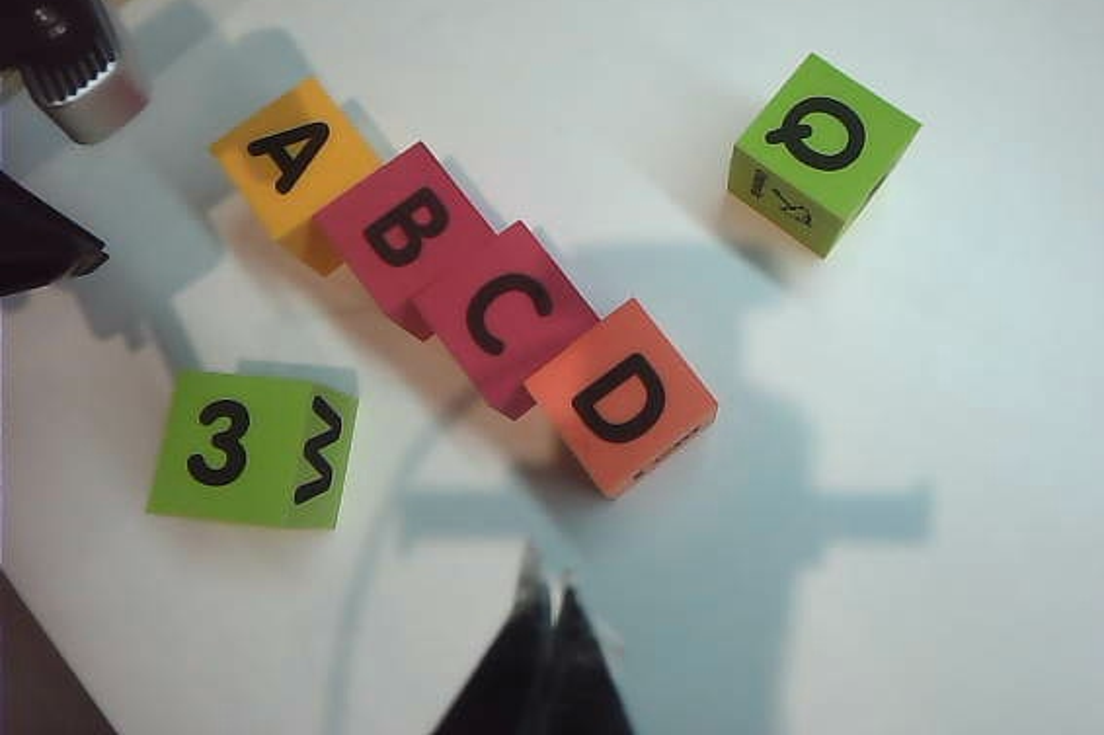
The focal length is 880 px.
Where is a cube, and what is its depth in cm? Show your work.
Location: (826, 141)
Opposite edges: (769, 219), (863, 86)
Size in pixels = √((863 − 769)² + (219 − 86)²) = 163 px
Real size ≈ 6.6 cm
Depth = focal length × real size ÷ size in pixels = 880 × 6.6 ÷ 163 = 35.6 cm
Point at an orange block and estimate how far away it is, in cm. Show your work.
Location: (621, 394)
Opposite edges: (576, 340), (666, 455)
Size in pixels = √((666 − 576)² + (455 − 340)²) = 146 px
Real size ≈ 5.2 cm
Depth = focal length × real size ÷ size in pixels = 880 × 5.2 ÷ 146 = 31.3 cm
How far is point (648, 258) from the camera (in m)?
0.381
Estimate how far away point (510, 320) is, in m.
0.324
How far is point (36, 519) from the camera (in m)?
0.360
